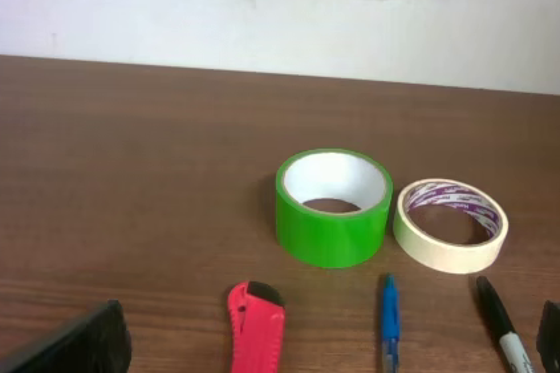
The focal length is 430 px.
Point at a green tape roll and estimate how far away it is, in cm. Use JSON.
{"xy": [333, 239], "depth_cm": 30.6}
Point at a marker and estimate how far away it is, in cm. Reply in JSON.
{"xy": [495, 317], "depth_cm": 29.1}
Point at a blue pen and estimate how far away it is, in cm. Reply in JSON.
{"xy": [392, 357], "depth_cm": 26.2}
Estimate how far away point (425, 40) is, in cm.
58.9
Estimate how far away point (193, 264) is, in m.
0.314
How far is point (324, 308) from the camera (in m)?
0.293
